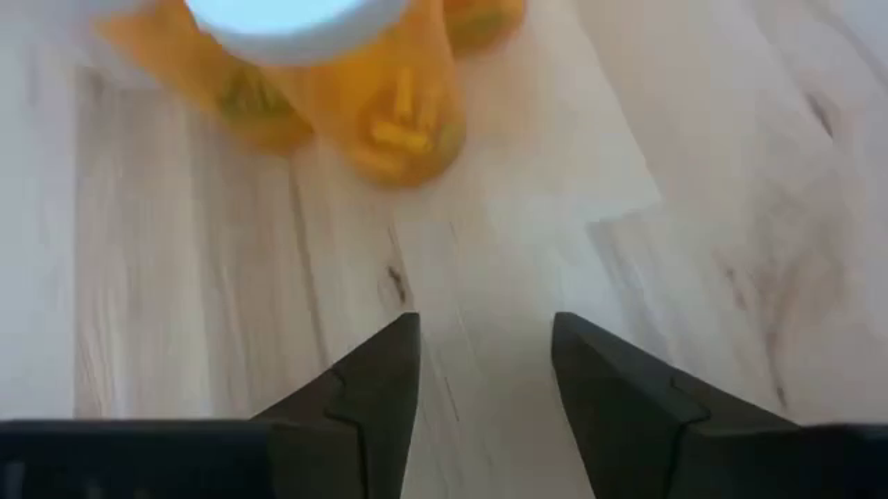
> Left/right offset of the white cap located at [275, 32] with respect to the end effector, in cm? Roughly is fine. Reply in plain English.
Approximately 4 cm left.
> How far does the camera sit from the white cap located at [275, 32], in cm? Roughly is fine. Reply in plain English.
About 7 cm from the camera.
